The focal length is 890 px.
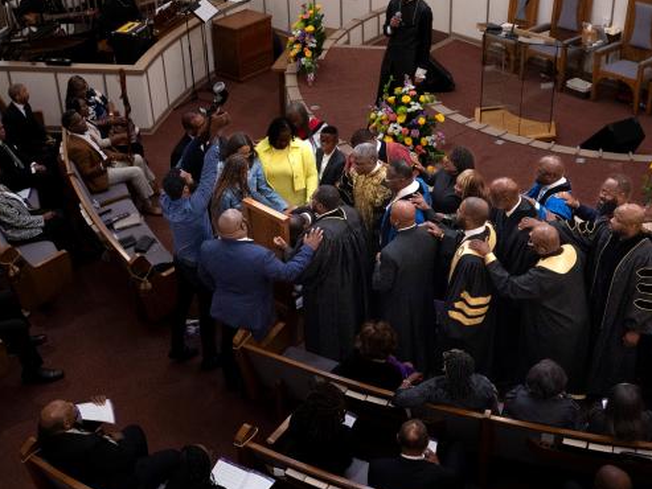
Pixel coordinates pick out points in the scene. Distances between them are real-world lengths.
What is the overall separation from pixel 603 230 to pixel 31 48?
8.74 meters

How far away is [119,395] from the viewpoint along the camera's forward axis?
6.18 m

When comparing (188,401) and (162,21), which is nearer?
(188,401)

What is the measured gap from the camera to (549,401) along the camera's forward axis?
4.63 meters

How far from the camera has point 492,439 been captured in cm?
482

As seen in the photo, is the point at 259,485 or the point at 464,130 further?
the point at 464,130

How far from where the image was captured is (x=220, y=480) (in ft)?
15.9

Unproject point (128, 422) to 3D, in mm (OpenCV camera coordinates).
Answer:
(-1308, 1175, 5955)

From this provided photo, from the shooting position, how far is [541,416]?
4648 millimetres

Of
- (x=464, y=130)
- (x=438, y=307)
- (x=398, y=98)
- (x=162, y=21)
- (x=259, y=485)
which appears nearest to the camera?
(x=259, y=485)

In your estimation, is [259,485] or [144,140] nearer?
[259,485]

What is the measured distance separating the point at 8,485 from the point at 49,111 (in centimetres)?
544

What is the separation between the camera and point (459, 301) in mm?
5184

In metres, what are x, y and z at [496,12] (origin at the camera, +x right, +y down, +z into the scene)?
(2.12, -2.88, 10.85)

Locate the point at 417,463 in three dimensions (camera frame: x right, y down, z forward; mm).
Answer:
(437, 1044, 4327)

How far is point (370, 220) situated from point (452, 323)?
0.90m

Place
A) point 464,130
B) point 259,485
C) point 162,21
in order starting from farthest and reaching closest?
point 162,21, point 464,130, point 259,485

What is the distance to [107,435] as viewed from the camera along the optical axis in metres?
4.79

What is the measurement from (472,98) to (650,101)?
187 cm

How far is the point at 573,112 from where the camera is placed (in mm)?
9587

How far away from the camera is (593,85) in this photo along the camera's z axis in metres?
9.72

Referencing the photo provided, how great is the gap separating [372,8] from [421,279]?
773 cm

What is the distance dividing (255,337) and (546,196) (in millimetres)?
2097
